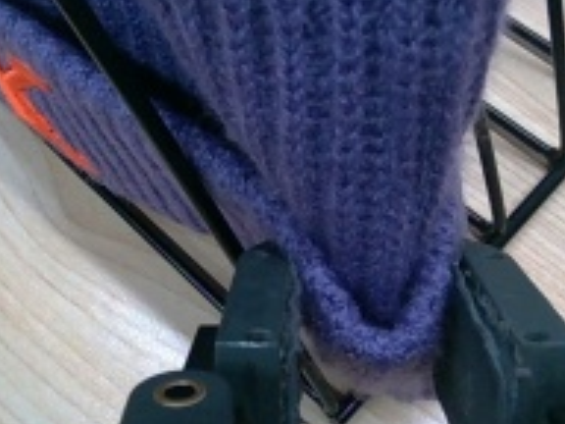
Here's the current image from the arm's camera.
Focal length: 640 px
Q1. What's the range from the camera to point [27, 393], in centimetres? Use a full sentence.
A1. Relative to the camera, point [27, 393] sits at a depth of 16 centimetres.

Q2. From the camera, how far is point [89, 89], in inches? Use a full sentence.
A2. The estimated depth of point [89, 89] from the camera is 5 inches.

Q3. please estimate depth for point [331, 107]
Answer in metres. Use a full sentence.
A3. In camera coordinates, point [331, 107] has a depth of 0.07 metres.

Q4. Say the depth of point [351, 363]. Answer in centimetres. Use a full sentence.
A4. Relative to the camera, point [351, 363] sits at a depth of 9 centimetres.

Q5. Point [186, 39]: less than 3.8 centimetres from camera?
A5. nope

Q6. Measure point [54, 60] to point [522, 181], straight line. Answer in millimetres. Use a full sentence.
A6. Measured in 3D, the distance from point [54, 60] to point [522, 181] is 123 millimetres.

